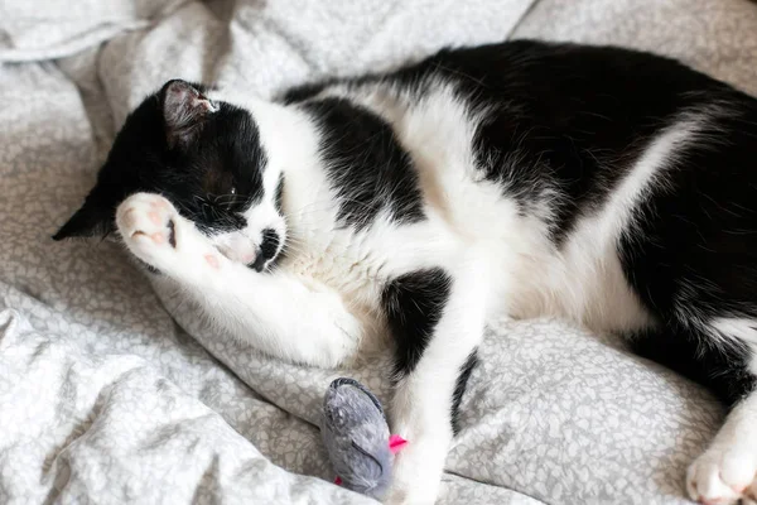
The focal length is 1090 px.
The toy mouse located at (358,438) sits 51.7 cm from the camera.
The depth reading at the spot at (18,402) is 53.2 cm.
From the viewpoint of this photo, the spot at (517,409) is 55.5 cm away.
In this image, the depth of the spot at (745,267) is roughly 54.3 cm.
